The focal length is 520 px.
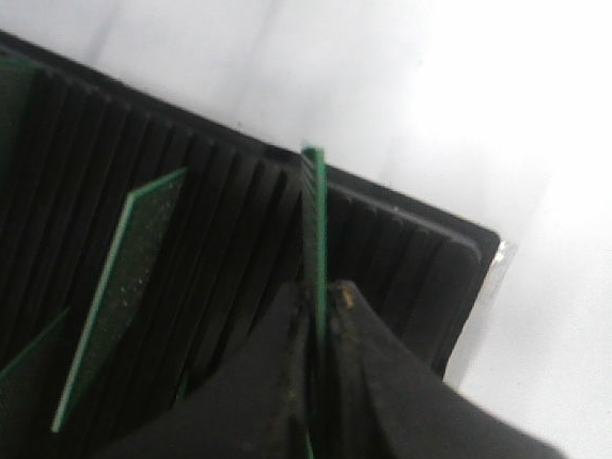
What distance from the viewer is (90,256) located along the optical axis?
0.207 metres

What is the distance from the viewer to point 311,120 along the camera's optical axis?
0.724 ft

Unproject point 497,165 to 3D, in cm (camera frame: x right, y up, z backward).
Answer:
(7.4, 2.5, -20.2)

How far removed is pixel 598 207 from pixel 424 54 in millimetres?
88

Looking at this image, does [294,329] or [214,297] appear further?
[214,297]

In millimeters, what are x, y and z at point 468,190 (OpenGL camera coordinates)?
(64, 15, -205)

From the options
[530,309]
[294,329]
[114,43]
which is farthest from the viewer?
[114,43]

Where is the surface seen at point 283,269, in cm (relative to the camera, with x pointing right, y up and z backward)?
(-0.8, -1.4, -18.8)

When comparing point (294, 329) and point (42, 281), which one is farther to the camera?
point (42, 281)

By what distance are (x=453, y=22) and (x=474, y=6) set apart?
10mm

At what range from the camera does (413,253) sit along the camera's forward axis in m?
0.176

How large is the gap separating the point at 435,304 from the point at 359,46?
0.112m

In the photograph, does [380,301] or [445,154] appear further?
[445,154]

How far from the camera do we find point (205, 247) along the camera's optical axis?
0.639ft

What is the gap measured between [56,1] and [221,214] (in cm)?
15.0

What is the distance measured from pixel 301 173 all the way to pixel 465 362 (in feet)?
0.316

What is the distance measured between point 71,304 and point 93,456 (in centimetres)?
5.8

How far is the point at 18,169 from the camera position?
0.213 m

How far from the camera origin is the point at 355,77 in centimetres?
21.6

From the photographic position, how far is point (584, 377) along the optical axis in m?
0.195

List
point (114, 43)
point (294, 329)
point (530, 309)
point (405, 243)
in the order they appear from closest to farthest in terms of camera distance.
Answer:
point (294, 329)
point (405, 243)
point (530, 309)
point (114, 43)

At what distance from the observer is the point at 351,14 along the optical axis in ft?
0.712

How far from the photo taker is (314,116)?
0.723ft
